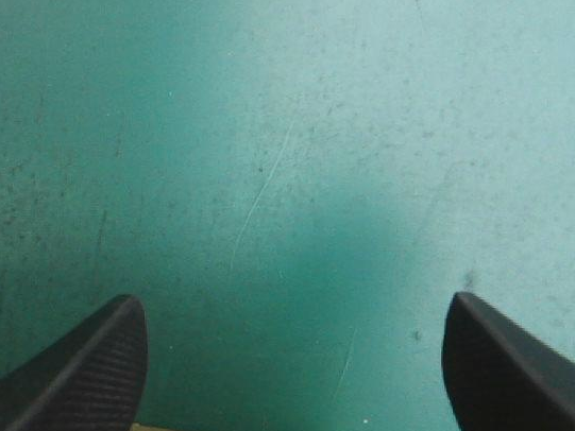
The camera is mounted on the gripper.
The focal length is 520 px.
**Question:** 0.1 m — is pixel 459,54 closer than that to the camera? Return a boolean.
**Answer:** False

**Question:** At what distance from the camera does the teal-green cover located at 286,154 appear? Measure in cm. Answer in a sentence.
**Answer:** The teal-green cover located at 286,154 has a depth from the camera of 27.3 cm.

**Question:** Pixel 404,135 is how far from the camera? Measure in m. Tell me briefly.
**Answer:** The depth of pixel 404,135 is 0.266 m.

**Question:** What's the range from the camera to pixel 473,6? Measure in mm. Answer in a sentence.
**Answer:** The estimated depth of pixel 473,6 from the camera is 259 mm.

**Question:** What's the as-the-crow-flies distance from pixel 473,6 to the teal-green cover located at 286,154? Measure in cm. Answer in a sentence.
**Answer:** The 3D distance between pixel 473,6 and the teal-green cover located at 286,154 comes to 11.8 cm.

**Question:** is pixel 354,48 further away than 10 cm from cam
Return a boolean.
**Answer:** True

